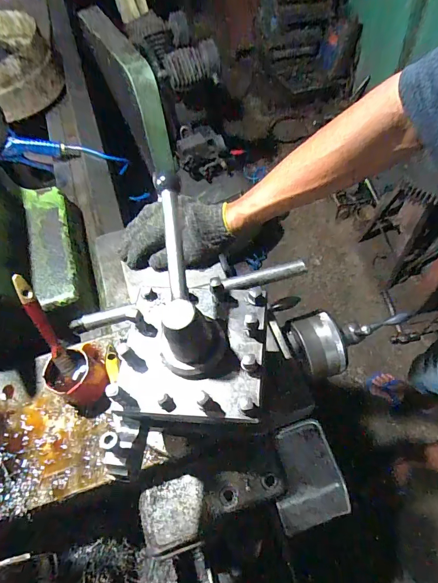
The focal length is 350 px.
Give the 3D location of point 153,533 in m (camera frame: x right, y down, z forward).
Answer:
(-0.085, 0.320, 0.420)

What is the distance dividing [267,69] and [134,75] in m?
0.834

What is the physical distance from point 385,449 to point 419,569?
37.2cm

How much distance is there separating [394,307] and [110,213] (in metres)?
1.163

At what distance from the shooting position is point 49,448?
0.458 m

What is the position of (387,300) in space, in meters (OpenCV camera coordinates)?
(0.717, 0.051, 1.424)

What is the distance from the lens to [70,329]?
64.2 cm

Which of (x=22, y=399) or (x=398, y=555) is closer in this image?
(x=22, y=399)

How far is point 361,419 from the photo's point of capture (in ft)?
3.904

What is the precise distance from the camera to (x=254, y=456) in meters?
0.463

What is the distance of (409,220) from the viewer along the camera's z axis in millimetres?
1263

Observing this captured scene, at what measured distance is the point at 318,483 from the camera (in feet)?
1.471

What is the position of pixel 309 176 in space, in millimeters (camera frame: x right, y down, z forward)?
(102, -122, 395)

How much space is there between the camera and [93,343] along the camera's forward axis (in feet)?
1.748

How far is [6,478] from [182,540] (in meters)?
0.243

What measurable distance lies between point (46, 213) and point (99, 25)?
812mm

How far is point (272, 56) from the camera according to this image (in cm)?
176.0

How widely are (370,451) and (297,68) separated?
185.1cm

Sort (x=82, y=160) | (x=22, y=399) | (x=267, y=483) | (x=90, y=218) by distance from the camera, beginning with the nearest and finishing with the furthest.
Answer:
(x=267, y=483) < (x=22, y=399) < (x=90, y=218) < (x=82, y=160)

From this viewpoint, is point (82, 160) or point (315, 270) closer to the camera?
point (82, 160)

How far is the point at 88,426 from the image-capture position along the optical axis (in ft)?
1.526

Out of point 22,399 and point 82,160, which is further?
point 82,160

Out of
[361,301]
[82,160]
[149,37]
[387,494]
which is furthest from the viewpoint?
[361,301]
